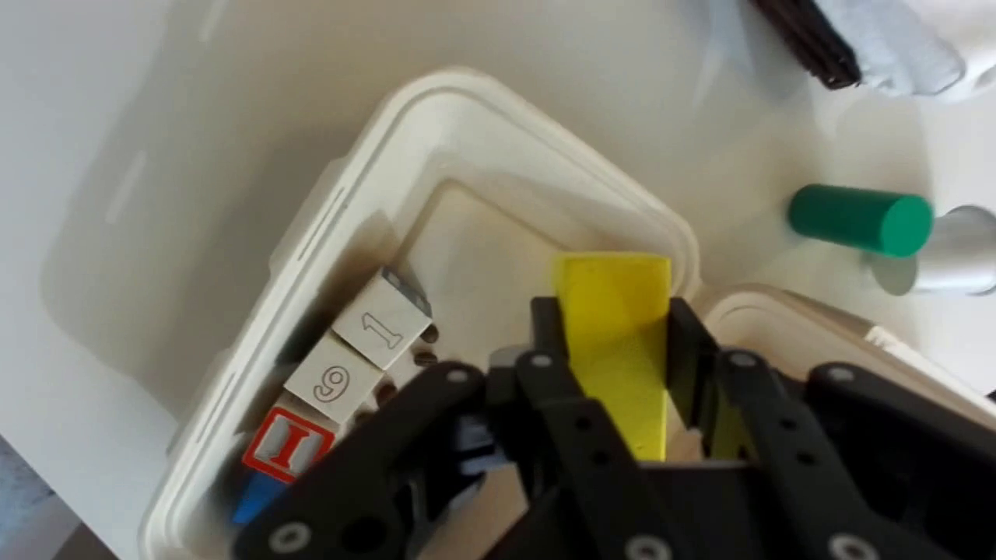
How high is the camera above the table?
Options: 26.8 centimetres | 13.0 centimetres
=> 26.8 centimetres
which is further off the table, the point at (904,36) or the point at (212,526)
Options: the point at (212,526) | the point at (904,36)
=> the point at (904,36)
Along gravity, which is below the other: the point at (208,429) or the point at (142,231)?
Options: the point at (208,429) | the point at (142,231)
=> the point at (142,231)
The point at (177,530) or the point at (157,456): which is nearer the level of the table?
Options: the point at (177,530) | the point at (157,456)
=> the point at (157,456)
